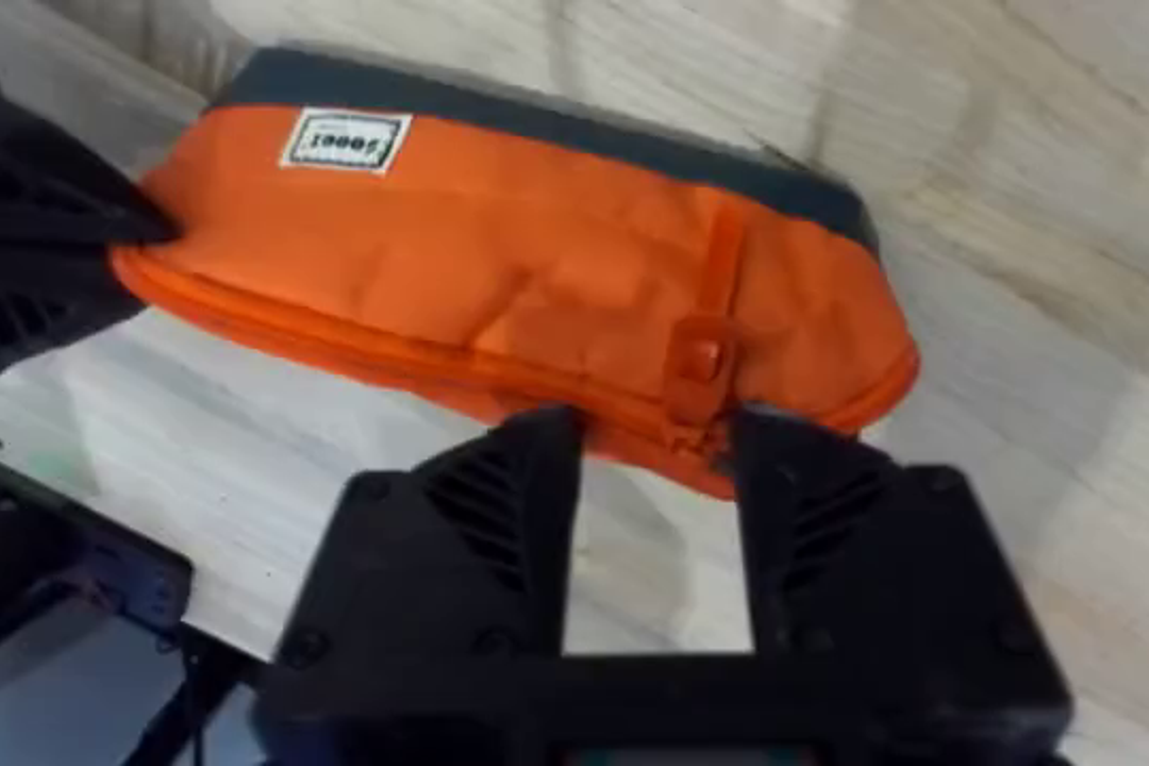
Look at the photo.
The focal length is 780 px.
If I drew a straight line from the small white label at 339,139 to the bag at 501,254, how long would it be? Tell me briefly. Estimated: 6.5 centimetres.
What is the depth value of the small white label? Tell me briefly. Estimated at 22.4 centimetres.
